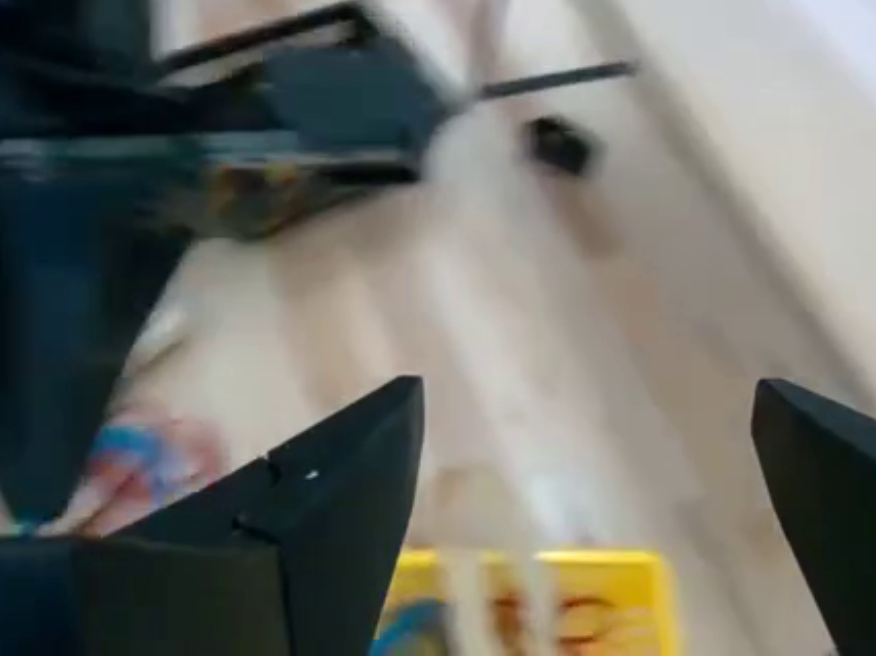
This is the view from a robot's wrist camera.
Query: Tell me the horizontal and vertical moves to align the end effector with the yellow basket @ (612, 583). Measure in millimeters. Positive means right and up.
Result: (+25, -158)
